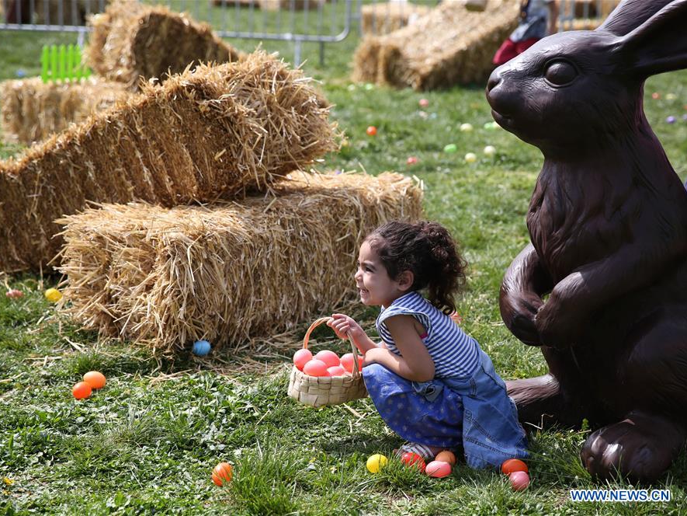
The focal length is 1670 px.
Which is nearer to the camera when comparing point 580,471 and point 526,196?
point 580,471

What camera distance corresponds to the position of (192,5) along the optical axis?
135 feet

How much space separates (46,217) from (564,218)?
523cm

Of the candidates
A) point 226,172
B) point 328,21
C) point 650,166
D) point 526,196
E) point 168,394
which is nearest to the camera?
point 650,166

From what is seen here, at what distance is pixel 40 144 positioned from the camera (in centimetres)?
1058

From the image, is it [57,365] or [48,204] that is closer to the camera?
[57,365]

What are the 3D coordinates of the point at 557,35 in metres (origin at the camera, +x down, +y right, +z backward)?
(-0.83, 0.80, -6.22)

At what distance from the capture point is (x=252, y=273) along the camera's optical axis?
901 cm

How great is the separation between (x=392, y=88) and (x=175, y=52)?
6444 millimetres

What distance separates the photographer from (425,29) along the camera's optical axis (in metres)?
23.2

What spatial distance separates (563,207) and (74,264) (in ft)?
13.3

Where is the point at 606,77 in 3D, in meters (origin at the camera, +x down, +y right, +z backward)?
(-0.63, 0.92, -5.83)

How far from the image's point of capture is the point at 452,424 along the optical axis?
6.57 metres

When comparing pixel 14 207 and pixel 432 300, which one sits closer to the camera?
pixel 432 300

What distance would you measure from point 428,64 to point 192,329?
12.9 metres

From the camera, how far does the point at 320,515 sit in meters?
5.80

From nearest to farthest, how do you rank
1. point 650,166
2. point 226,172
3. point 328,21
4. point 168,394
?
1. point 650,166
2. point 168,394
3. point 226,172
4. point 328,21

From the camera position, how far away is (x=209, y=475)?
6.43m

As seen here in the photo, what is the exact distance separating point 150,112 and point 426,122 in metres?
8.60

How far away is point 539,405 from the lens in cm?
687

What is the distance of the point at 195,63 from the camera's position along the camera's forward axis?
50.6 ft

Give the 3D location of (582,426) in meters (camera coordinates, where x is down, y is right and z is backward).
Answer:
(0.68, 0.97, -6.82)

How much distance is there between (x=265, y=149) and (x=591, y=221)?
12.6ft
